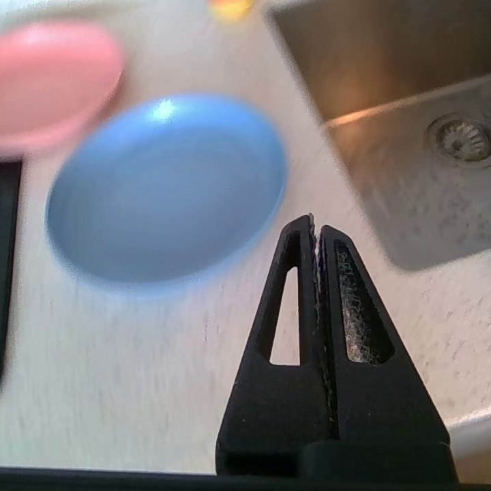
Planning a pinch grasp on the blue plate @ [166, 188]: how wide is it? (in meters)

0.200

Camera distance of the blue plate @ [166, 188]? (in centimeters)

39.2

